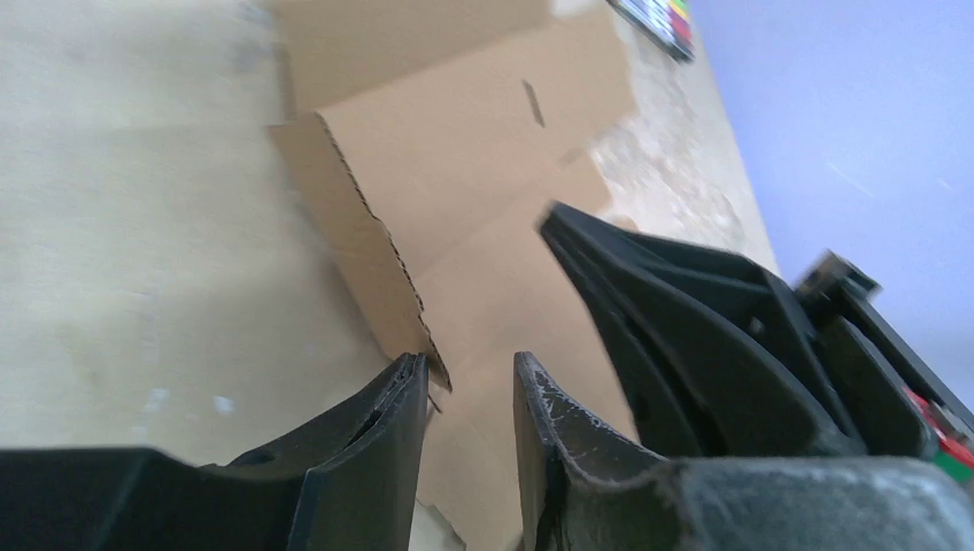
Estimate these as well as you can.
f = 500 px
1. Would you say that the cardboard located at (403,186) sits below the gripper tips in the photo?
no
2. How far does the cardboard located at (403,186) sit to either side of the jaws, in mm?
left 39
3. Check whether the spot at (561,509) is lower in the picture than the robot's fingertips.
yes
